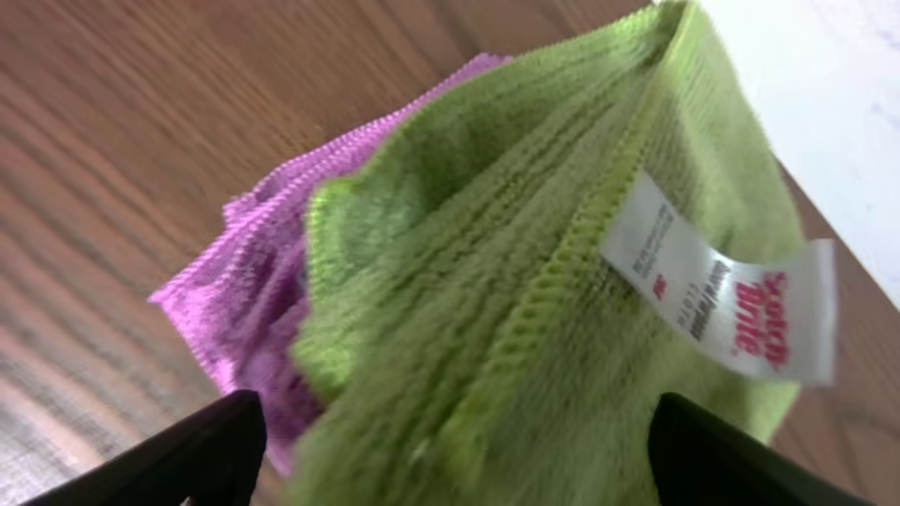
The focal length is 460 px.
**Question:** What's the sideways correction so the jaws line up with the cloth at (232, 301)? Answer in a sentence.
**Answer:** The arm's lateral step to align the jaws with the cloth at (232, 301) is 7.5 centimeters left.

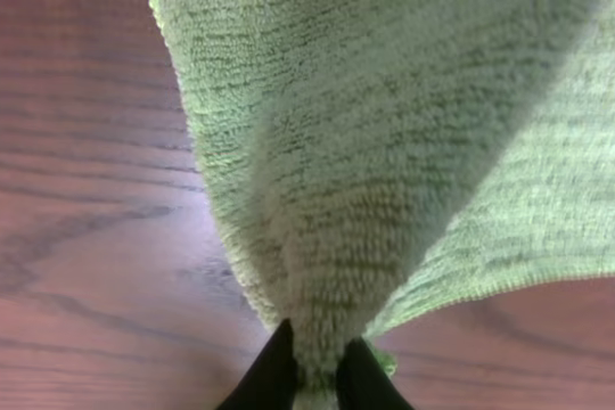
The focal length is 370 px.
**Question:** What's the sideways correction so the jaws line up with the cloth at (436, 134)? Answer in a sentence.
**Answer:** The arm's lateral step to align the jaws with the cloth is 4.5 centimeters right.

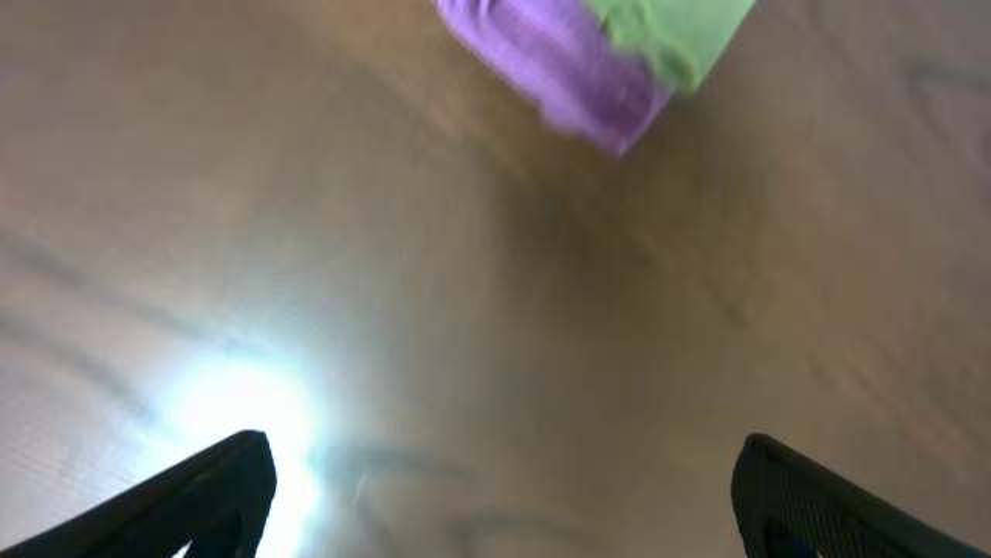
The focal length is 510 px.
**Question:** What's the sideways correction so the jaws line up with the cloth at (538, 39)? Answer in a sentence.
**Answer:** The arm's lateral step to align the jaws with the cloth at (538, 39) is 2.2 centimeters right.

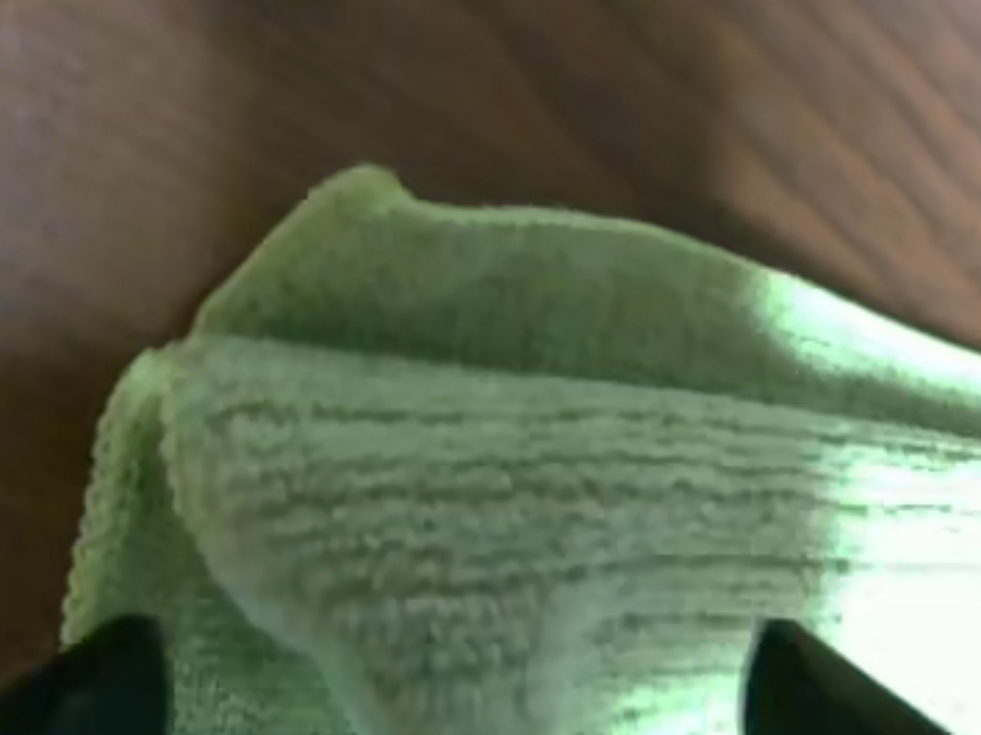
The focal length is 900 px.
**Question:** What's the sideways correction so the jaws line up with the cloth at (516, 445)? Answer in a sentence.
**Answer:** The arm's lateral step to align the jaws with the cloth is 1.0 centimeters right.

